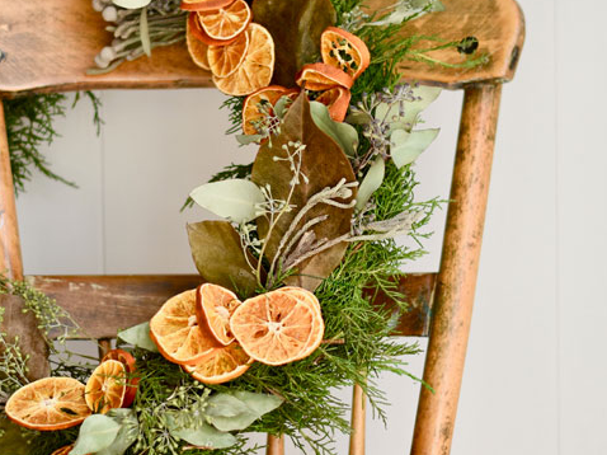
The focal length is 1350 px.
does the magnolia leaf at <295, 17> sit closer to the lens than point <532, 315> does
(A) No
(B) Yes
B
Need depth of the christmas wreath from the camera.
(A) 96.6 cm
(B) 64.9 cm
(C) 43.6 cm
A
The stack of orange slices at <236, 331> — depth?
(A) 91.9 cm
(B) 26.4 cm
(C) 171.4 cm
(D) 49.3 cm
A
